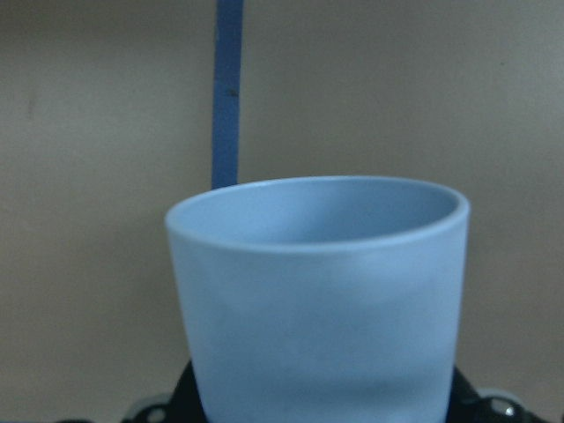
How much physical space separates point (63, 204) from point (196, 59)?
76 millimetres

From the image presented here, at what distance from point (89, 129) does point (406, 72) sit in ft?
0.41

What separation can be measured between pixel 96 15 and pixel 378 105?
112mm

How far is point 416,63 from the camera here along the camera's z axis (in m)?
0.16

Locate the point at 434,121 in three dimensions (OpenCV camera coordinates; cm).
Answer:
(5.8, -3.5, 15.9)

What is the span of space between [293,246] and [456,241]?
0.278ft

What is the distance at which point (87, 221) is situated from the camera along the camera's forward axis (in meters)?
0.16

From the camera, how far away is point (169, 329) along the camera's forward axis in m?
0.17

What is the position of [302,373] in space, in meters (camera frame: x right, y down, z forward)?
(0.004, 0.039, 0.098)

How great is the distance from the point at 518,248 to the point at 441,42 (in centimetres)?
8.7

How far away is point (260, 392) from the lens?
10.0 centimetres

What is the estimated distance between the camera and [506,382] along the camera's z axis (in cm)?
17.0

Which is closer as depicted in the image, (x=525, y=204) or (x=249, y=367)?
(x=249, y=367)

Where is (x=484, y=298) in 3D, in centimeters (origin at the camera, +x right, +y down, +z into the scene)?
(8.1, 3.5, 16.6)

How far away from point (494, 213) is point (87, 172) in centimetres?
16.1

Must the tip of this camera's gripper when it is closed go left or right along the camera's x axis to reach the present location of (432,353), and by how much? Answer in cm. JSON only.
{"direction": "right", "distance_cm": 3.3}

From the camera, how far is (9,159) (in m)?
0.16

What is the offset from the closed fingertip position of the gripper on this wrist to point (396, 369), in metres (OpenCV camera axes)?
(0.018, -0.016, -0.052)

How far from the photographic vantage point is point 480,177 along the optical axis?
6.36 inches

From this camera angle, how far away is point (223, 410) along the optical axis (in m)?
0.10

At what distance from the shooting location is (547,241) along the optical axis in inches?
6.48

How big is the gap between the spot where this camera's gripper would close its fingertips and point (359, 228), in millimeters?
54

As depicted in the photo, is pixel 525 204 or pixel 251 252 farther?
pixel 525 204

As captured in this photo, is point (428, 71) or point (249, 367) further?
point (428, 71)
